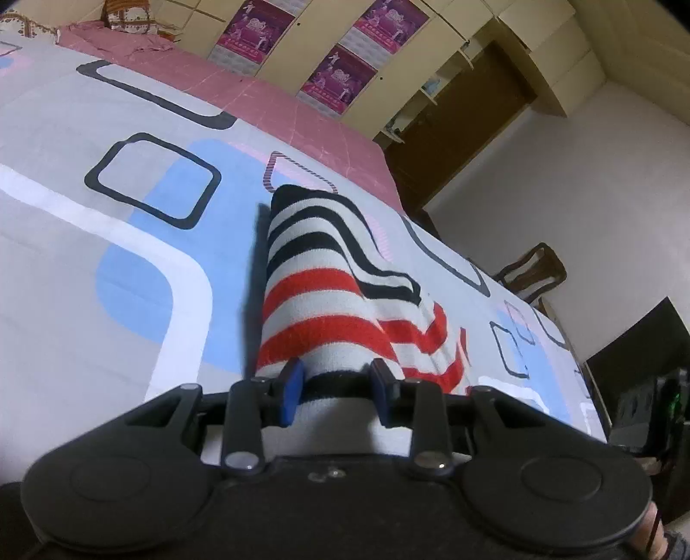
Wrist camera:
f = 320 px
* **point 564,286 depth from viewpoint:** 189.8 cm
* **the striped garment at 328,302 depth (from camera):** 17.0 cm
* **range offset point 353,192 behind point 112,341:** 34.3 cm
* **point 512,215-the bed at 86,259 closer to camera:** the bed at 86,259
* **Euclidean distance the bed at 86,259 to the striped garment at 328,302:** 14.3 cm
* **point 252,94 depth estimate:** 120.5 cm
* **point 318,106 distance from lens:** 209.8 cm
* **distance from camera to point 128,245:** 16.7 cm
